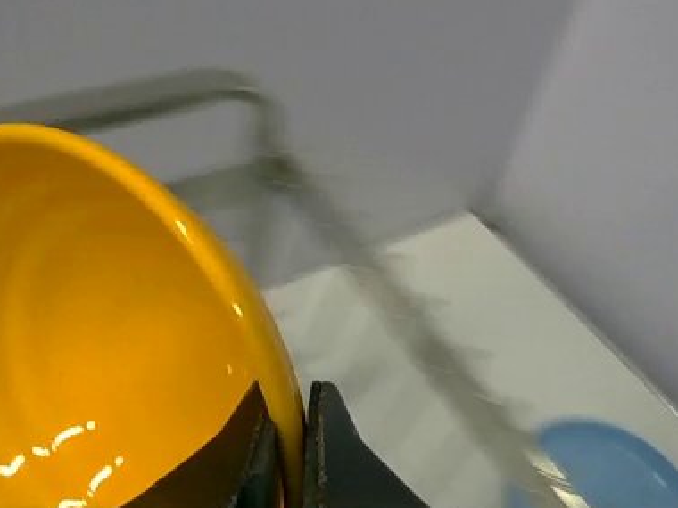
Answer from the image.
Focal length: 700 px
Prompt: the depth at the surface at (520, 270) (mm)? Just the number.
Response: 905

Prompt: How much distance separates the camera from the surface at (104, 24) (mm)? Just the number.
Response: 472

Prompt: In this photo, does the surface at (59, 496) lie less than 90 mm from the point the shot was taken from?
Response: No

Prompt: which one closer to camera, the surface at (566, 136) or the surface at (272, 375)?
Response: surface at (272, 375)

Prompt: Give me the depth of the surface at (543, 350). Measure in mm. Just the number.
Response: 817

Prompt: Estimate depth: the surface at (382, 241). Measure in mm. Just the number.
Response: 890

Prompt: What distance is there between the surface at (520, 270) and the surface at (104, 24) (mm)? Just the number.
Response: 608

